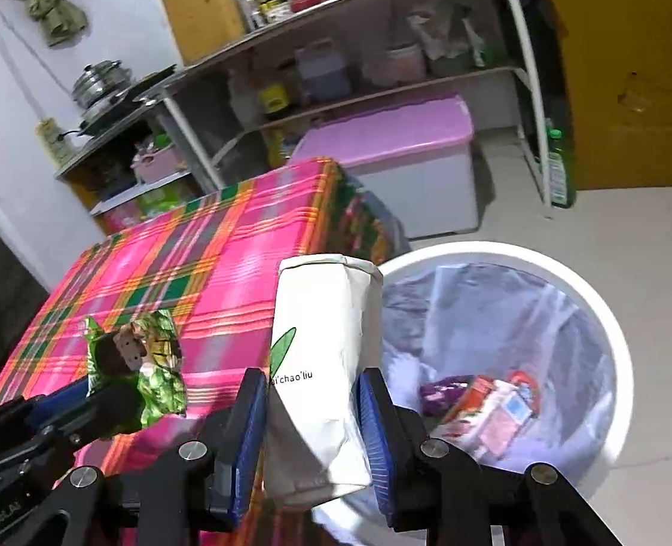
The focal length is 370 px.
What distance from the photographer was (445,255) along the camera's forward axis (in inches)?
12.04

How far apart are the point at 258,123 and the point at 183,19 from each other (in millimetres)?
557

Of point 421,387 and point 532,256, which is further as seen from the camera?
point 421,387

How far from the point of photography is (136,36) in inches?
47.81

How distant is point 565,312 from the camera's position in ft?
0.814

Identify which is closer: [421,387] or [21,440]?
[21,440]

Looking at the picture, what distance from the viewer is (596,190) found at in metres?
0.951

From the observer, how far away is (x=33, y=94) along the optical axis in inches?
41.77

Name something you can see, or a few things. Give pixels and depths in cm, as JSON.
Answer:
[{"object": "white trash bin", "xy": [604, 330], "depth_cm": 20.1}, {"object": "crumpled white paper bag", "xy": [323, 366], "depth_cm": 11.4}]

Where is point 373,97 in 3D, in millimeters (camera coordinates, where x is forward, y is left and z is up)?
(1141, -133, 591)

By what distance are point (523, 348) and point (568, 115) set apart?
929mm

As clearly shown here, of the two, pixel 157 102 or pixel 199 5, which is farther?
pixel 199 5

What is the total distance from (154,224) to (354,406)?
0.578 m

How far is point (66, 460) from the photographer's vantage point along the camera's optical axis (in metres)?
0.105

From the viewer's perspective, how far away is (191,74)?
91.4 centimetres

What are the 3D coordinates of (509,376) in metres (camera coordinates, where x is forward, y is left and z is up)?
(0.316, -0.168, -0.097)

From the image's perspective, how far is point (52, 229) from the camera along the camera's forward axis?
1222mm

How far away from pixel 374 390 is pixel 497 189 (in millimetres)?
1208
